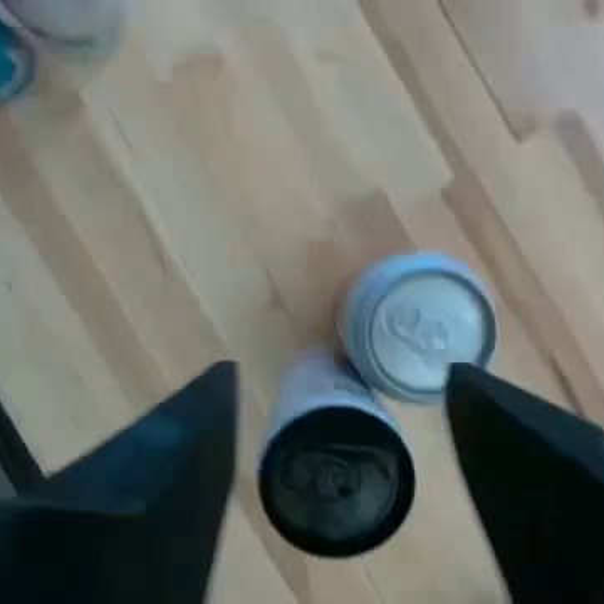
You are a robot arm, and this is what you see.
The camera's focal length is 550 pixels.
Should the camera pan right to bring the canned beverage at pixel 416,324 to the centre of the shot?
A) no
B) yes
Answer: B) yes
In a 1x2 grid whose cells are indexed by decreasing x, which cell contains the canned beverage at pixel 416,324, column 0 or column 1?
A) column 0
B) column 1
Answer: A) column 0
